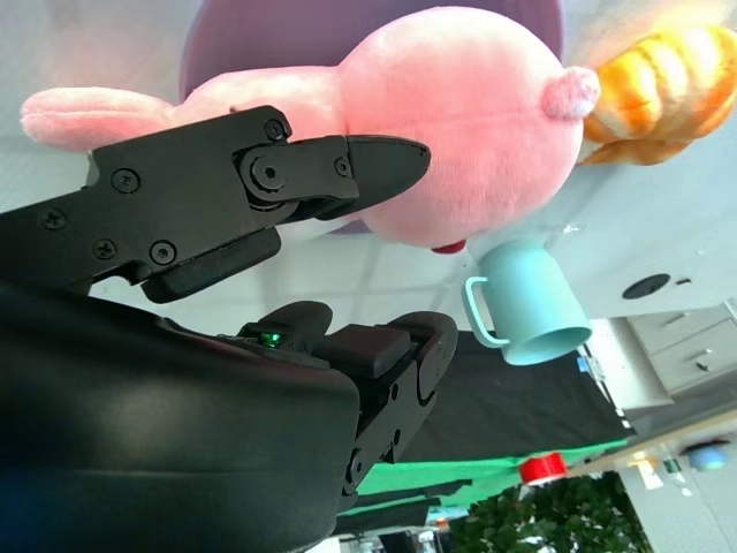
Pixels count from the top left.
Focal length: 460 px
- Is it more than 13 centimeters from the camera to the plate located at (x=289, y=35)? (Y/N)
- Y
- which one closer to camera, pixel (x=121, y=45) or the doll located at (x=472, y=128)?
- the doll located at (x=472, y=128)
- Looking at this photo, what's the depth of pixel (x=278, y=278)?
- 39.4 centimeters
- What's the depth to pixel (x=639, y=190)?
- 39.1 centimeters
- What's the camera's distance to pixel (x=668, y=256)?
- 51.0 centimeters
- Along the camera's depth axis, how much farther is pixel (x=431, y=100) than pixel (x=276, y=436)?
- 8.3 centimeters
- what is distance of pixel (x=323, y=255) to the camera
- 37.9 centimeters
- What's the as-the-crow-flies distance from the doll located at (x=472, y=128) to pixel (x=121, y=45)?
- 17.5 centimeters
